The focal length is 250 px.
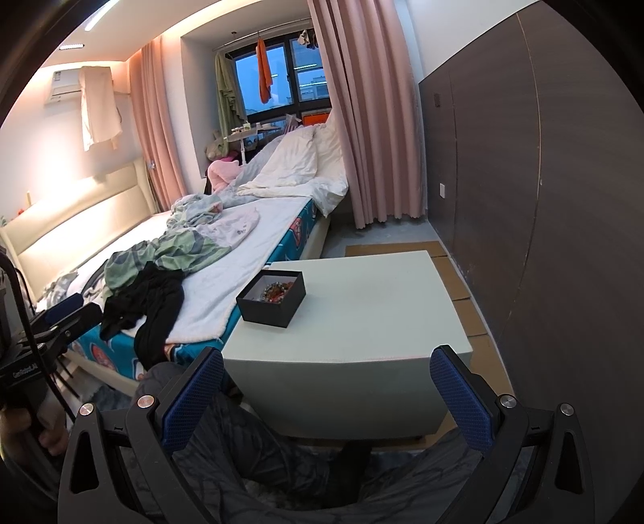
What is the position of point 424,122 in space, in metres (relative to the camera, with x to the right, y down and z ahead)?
(0.773, -1.212, 1.562)

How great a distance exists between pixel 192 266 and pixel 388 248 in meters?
1.27

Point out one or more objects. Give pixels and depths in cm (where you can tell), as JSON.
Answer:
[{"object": "pale green-white block table", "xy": [362, 306], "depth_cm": 49.0}, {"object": "small open black box", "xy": [271, 298]}]

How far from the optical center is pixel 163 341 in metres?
0.46

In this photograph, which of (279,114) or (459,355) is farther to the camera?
(279,114)

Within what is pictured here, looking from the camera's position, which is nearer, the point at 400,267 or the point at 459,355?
the point at 459,355

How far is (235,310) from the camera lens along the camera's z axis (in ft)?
1.79

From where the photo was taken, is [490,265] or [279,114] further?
[279,114]

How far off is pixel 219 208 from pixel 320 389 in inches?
50.85

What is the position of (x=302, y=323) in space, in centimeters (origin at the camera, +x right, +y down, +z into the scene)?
(-4.4, 9.0, 47.4)

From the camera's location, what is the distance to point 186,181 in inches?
82.99

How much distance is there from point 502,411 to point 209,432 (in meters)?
0.42

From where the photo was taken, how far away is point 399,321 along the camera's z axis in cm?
43.4

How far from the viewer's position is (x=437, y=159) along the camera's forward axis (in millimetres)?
1466

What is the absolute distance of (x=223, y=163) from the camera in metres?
1.90

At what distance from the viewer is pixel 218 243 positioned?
2.921ft

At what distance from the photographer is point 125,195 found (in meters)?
1.81

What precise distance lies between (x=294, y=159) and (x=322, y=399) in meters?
1.79
